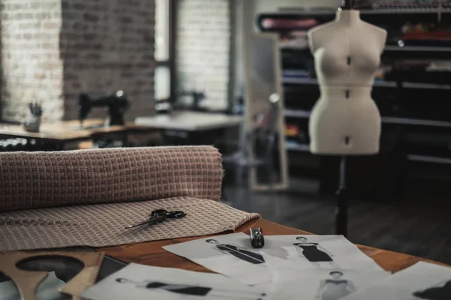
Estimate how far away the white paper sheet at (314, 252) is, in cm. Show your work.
Edge pixels: (260, 250), (365, 254)
Actual span across the view ≈ 22.9 cm
Apparent span = sqrt((365 - 260)^2 + (254 - 250)^2) = 105 px
Focal length ≈ 640 px
Depth = focal length * actual span / apparent span = 640 * 22.9 / 105 = 139.6 cm
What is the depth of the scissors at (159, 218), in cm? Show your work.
Edge pixels: (124, 228), (186, 213)
Actual span across the view ≈ 16.1 cm
Apparent span = sqrt((186 - 124)^2 + (228 - 213)^2) = 64 px
Depth = focal length * actual span / apparent span = 640 * 16.1 / 64 = 161.0 cm
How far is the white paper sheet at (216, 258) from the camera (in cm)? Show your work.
Edge pixels: (167, 245), (268, 280)
Actual span across the view ≈ 23.0 cm
Apparent span = sqrt((268 - 167)^2 + (280 - 245)^2) = 107 px
Depth = focal length * actual span / apparent span = 640 * 23.0 / 107 = 137.6 cm
